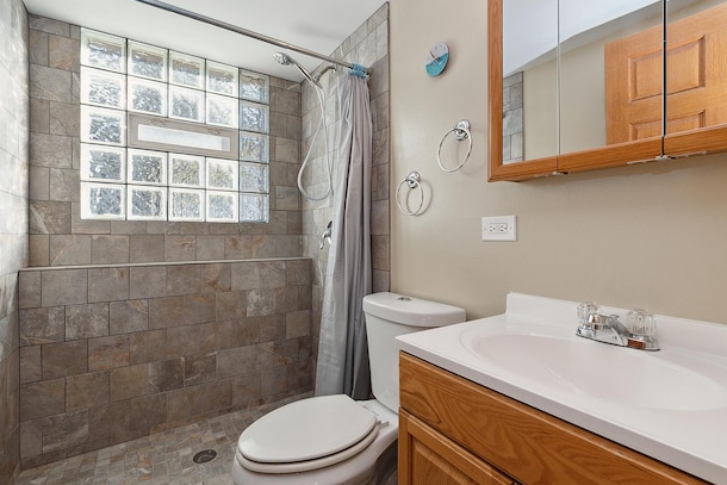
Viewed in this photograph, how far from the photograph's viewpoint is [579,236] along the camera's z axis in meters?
1.09

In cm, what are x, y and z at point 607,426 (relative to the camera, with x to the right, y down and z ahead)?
(38, 29, 56)

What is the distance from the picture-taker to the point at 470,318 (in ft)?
4.70

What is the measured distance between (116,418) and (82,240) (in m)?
1.02

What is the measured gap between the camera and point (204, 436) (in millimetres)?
2003

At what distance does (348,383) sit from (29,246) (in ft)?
6.18

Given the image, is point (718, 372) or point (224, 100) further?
point (224, 100)

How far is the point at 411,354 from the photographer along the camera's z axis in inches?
38.3

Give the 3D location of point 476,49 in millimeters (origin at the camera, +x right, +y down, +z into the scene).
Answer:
(440, -753, 1388)

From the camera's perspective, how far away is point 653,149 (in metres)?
0.88

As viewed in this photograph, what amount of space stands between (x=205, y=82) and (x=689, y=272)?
9.02ft

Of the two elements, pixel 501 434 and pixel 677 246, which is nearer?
pixel 501 434

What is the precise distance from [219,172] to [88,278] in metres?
1.04

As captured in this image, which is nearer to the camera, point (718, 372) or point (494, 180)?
point (718, 372)

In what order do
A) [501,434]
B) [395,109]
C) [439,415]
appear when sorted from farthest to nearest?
1. [395,109]
2. [439,415]
3. [501,434]

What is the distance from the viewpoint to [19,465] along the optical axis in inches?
67.7

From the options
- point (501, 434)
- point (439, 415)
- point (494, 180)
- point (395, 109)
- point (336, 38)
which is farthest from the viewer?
point (336, 38)

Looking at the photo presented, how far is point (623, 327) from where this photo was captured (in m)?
0.93

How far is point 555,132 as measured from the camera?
1097mm

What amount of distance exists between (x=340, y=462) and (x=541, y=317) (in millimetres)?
786

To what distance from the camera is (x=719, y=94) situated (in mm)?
802

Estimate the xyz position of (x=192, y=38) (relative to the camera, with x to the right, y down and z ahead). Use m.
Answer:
(-1.06, -1.26, 2.20)

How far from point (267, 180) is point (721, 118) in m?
2.46
